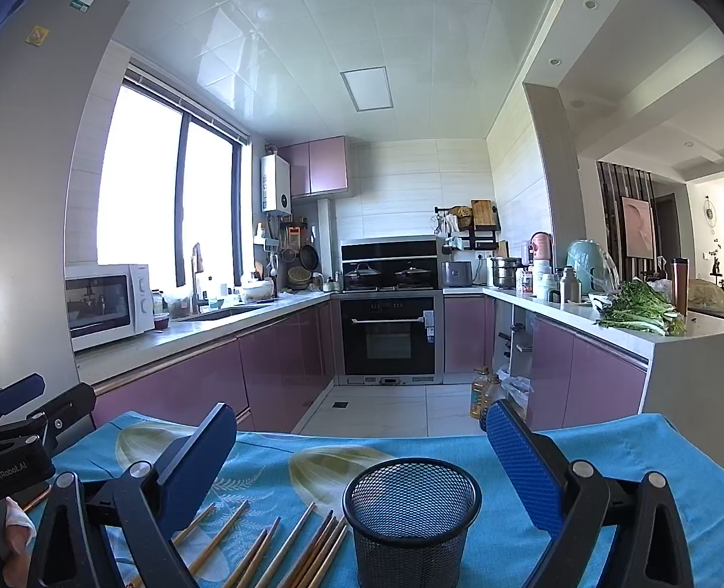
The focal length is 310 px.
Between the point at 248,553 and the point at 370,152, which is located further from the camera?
the point at 370,152

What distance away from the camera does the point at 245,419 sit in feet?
3.802

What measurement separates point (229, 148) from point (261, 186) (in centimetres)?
47.1

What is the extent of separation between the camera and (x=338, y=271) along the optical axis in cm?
306.2

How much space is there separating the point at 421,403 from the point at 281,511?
6.747ft

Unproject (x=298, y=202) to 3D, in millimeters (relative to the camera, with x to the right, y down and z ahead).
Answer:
(-651, -955, 3052)

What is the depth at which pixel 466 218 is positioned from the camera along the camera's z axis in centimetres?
282.1

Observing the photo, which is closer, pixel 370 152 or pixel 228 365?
pixel 228 365

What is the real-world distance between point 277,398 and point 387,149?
2606 millimetres

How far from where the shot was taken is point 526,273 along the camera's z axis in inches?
69.27

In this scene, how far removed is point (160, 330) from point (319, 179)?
2.213 meters

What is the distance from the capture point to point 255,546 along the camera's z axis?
0.647 feet

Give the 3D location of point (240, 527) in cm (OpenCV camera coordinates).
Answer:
(-12.3, 23.0, 22.5)

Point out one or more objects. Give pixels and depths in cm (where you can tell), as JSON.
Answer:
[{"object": "wooden chopsticks", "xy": [277, 561], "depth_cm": 18.2}, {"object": "black wire-mesh cup", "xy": [412, 525]}, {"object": "turquoise cloth", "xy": [608, 455], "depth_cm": 25.6}]

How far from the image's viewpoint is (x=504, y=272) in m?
2.051

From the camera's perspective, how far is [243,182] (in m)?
2.408

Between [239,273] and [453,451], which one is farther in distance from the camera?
[239,273]

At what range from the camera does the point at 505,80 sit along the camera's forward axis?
1640mm
